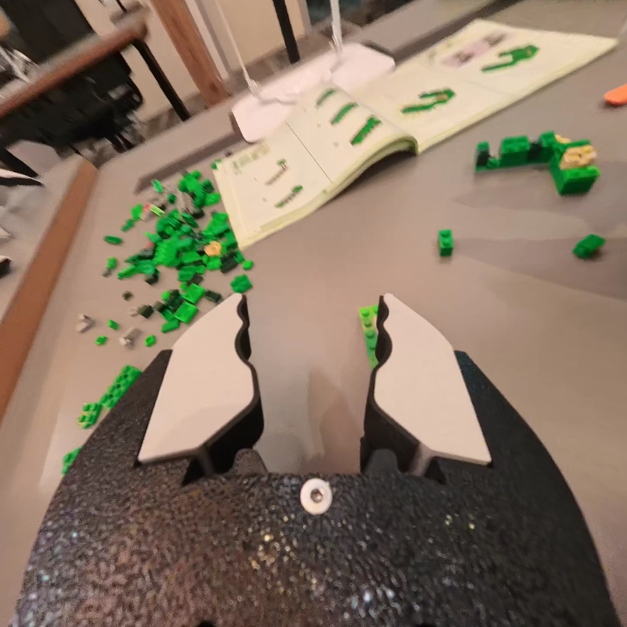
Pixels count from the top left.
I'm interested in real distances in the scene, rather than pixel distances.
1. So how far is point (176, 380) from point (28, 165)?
2.589 metres
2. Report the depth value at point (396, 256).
0.197 metres
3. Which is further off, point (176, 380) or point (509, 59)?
point (509, 59)
